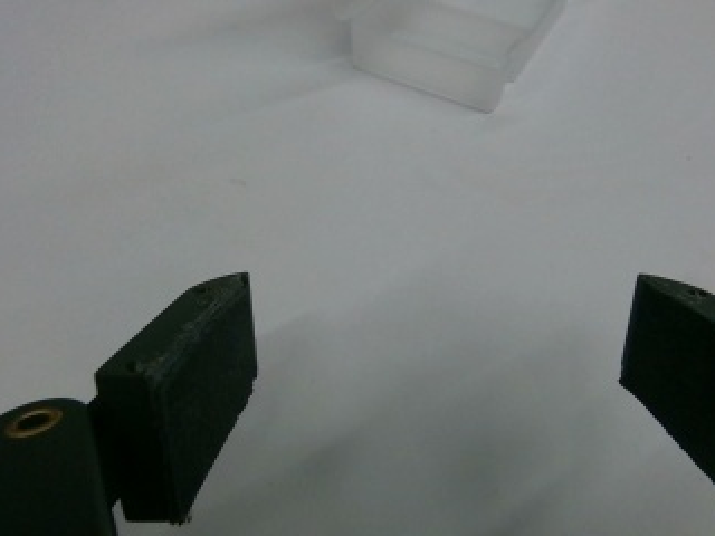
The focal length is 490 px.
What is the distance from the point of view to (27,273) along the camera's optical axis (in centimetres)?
16.1

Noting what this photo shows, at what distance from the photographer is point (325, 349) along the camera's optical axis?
141 mm

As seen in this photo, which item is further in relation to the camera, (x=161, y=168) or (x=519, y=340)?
(x=161, y=168)

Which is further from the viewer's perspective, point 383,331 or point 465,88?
point 465,88

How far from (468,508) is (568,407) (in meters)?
0.04

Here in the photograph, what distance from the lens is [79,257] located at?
0.540ft

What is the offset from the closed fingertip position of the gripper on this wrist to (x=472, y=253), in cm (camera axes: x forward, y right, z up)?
(4.8, 1.9, 1.2)

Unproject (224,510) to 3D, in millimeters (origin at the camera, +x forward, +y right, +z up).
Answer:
(117, -31, -57)

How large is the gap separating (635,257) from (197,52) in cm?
21.4

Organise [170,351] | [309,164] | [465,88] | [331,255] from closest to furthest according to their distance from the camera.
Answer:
[170,351] → [331,255] → [309,164] → [465,88]

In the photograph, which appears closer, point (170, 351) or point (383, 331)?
point (170, 351)

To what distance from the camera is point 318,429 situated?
0.13 m

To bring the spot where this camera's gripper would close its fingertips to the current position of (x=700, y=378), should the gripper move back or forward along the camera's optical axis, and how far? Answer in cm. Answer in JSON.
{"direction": "back", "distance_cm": 3.7}

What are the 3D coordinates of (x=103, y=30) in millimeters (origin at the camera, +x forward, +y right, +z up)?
(254, -127, 120)

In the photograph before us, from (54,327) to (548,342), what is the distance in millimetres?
145

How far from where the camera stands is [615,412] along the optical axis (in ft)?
0.41

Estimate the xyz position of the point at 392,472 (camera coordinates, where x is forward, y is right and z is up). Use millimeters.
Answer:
(120, 9, -51)

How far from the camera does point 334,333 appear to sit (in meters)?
0.14

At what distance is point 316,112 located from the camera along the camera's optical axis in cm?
20.8

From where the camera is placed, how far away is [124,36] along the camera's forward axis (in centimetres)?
24.9

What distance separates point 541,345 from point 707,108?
0.16 meters

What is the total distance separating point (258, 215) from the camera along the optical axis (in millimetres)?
174

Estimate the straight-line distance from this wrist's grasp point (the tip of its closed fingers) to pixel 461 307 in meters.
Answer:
0.04

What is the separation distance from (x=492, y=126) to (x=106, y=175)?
15.2cm

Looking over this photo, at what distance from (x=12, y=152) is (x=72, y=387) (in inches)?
4.40

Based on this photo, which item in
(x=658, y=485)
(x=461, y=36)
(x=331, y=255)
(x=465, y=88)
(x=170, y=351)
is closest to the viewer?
(x=170, y=351)

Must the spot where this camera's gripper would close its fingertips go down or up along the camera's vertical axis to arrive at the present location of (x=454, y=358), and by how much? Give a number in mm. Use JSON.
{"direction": "down", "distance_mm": 18}
